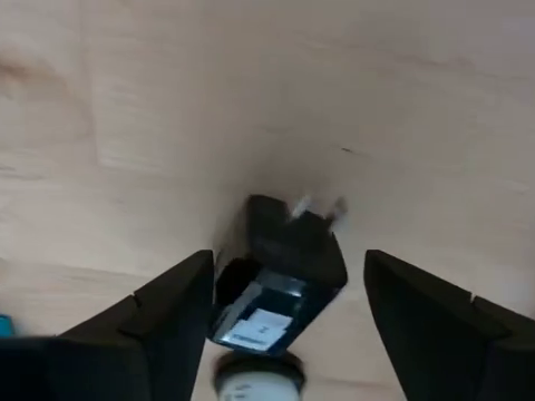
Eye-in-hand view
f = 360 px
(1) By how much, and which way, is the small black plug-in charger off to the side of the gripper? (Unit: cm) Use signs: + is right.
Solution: -0.4
